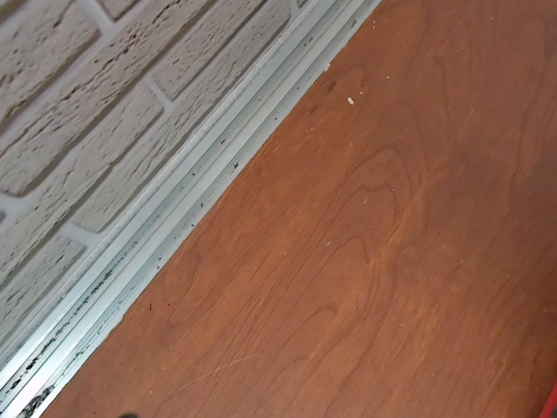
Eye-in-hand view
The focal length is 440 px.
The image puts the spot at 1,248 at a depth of thirty-three centimetres.
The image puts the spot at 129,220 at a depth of forty-one centimetres.
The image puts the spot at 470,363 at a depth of twenty-nine centimetres.
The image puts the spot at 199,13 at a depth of thirty-three centimetres.
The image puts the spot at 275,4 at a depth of forty centimetres.
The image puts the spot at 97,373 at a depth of thirty-four centimetres.
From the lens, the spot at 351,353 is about thirty-one centimetres away.
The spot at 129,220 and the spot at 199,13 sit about eighteen centimetres from each other.
